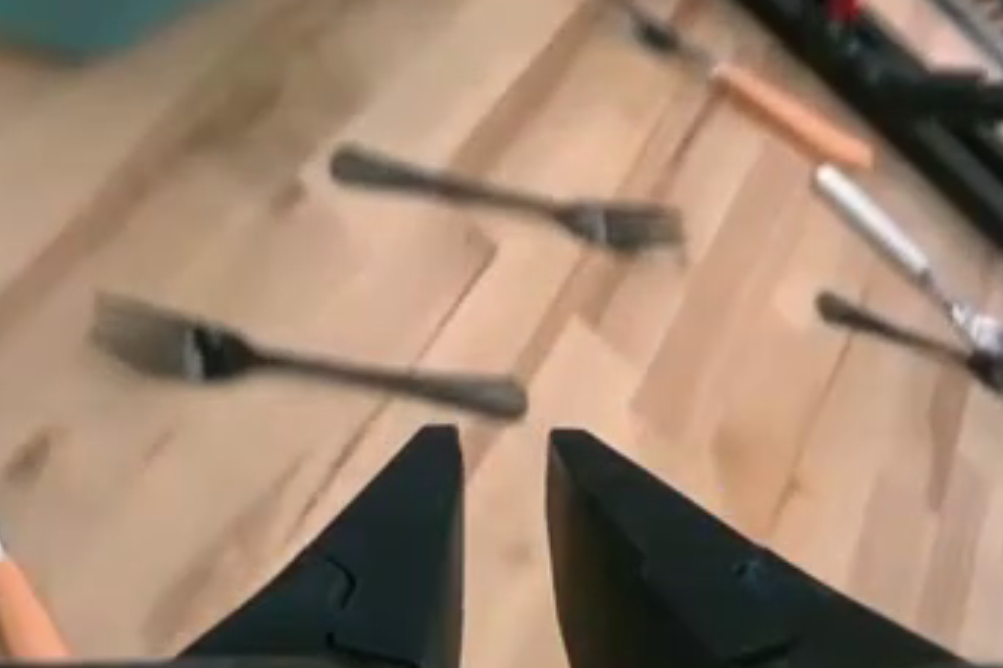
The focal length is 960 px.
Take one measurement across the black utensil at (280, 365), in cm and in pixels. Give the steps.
Actual size ≈ 17.1 cm
Opposite edges: (96, 328), (523, 416)
Apparent size = √((523 - 96)² + (416 - 328)²) = 436 px
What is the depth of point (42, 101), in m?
0.357
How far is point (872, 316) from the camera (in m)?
0.525
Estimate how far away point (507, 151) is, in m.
0.453
